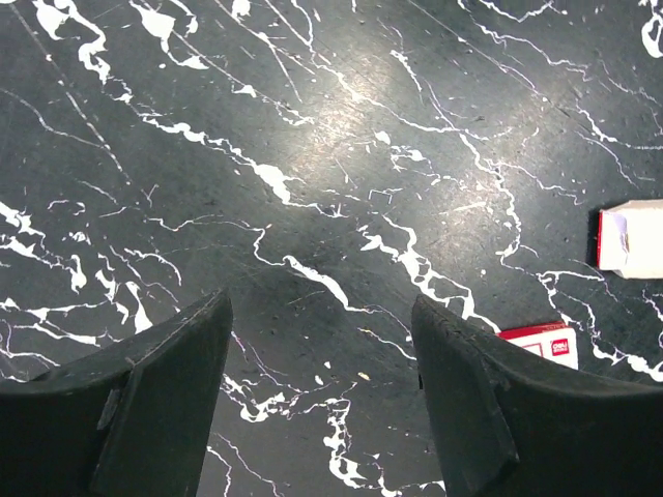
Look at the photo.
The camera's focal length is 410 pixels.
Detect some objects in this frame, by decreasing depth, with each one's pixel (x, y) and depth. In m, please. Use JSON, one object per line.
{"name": "red and white box", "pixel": [555, 342], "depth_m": 0.235}
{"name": "red and white box", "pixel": [630, 239], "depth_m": 0.228}

